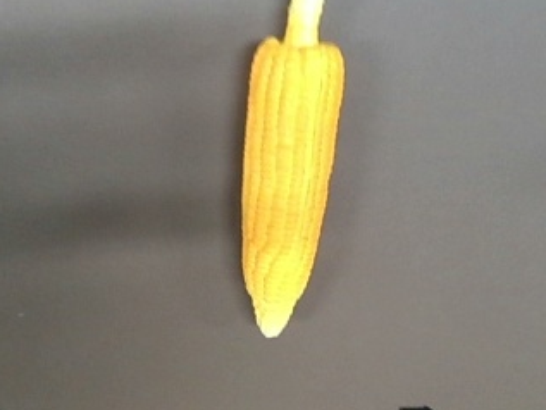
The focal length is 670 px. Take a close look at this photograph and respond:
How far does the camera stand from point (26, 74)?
36.9 centimetres

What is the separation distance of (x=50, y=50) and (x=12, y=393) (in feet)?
0.768

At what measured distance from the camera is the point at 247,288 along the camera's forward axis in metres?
0.397

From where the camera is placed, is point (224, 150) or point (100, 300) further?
point (100, 300)

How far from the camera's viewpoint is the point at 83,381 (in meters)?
0.445

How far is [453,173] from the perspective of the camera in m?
0.398

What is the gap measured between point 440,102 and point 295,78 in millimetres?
94

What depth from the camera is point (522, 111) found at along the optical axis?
0.385m

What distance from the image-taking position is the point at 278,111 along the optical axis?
348 mm

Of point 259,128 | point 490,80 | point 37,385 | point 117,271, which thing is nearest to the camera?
point 259,128

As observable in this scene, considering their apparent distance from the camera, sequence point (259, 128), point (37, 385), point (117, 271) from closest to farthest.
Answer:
1. point (259, 128)
2. point (117, 271)
3. point (37, 385)

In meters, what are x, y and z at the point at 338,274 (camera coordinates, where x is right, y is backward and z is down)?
(0.040, -0.421, 0.043)

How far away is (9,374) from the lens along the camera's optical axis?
17.39 inches

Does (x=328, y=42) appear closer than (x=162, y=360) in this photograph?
Yes

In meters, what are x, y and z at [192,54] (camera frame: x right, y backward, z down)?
(-0.045, -0.368, -0.084)

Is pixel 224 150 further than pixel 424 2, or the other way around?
pixel 224 150

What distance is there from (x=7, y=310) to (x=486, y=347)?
31.1 cm

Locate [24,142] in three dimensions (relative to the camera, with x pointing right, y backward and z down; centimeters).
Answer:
(-14.5, -38.3, -3.7)

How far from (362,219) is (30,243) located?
0.205m

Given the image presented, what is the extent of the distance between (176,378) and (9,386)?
0.113 metres

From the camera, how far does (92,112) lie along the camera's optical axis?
378mm

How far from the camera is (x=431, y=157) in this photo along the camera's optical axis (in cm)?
39.4

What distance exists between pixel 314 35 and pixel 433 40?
2.79 inches
